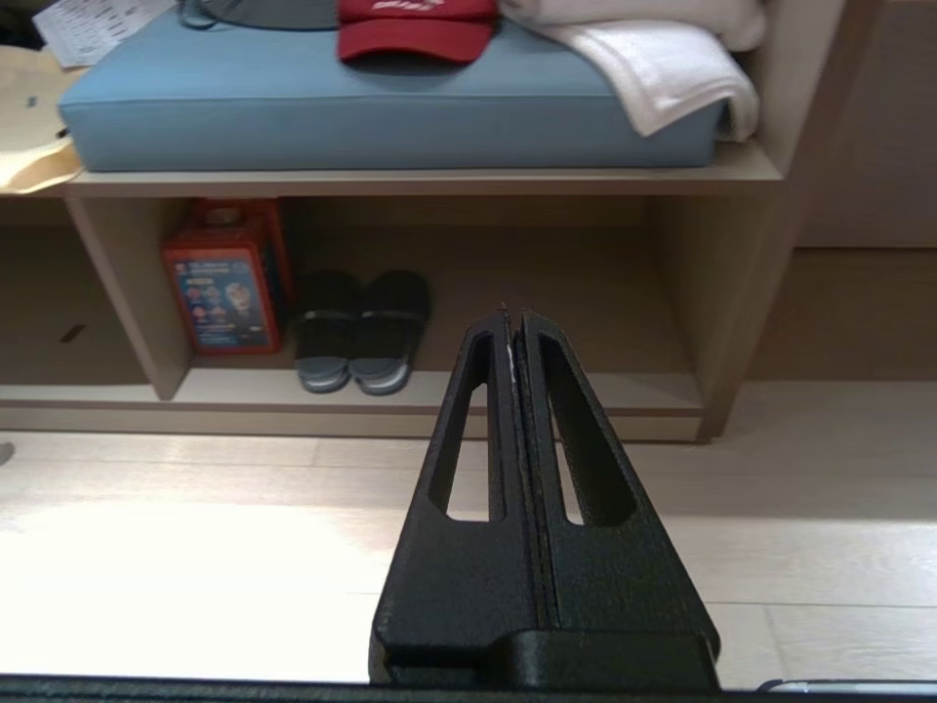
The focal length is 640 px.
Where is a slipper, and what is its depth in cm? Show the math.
Location: (391, 320)
Edge pixels: (358, 326), (420, 339)
Apparent size = √((420 − 358)² + (339 − 326)²) = 63 px
Real size ≈ 10.0 cm
Depth = focal length × real size / apparent size = 640 × 10.0 / 63 = 101.6 cm
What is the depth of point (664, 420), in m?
0.92
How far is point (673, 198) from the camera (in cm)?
106.1
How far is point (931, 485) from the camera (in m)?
0.88
